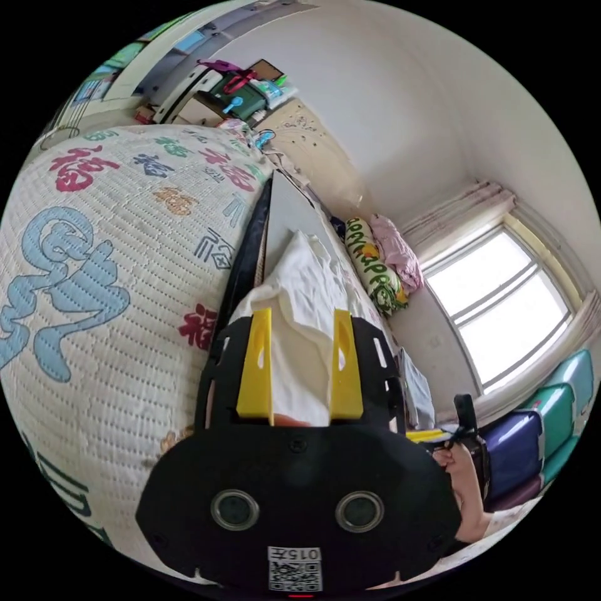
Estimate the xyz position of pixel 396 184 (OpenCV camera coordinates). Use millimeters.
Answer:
(1381, -1838, 2024)

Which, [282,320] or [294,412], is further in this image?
[282,320]

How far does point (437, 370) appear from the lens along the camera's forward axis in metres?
1.373

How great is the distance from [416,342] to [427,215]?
191.6 centimetres

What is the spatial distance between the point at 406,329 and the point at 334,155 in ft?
7.659

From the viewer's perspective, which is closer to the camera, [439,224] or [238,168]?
[238,168]

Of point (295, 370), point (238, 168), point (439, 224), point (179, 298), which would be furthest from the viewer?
point (439, 224)

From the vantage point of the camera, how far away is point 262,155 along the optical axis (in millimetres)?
1175

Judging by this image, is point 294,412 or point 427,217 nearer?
point 294,412

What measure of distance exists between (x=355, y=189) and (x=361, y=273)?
1417 mm

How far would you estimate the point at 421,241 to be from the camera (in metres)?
1.991

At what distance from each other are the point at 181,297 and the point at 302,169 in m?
2.369

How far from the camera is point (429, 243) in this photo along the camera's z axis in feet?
6.181

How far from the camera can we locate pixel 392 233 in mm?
1687

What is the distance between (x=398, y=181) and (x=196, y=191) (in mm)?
2853

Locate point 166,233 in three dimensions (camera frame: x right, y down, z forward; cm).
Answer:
(-21.8, -11.9, 21.5)

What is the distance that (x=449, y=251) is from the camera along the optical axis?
1.840 meters

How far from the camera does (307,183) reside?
1.696 m

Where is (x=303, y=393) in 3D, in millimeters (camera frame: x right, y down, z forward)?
(0, 142, 273)

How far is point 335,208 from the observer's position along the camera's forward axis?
2264mm

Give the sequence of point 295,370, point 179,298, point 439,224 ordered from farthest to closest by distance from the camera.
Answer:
point 439,224 → point 295,370 → point 179,298

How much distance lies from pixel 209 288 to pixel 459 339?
2062 mm

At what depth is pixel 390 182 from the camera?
201.6cm
